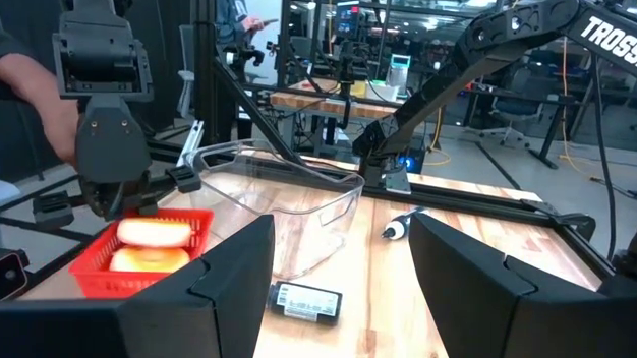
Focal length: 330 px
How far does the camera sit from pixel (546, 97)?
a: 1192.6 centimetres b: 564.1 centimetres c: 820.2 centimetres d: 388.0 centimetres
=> d
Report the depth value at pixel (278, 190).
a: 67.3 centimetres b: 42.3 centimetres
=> a
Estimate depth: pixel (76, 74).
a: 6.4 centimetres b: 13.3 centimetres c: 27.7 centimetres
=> c
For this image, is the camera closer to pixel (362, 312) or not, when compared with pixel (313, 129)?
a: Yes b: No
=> a
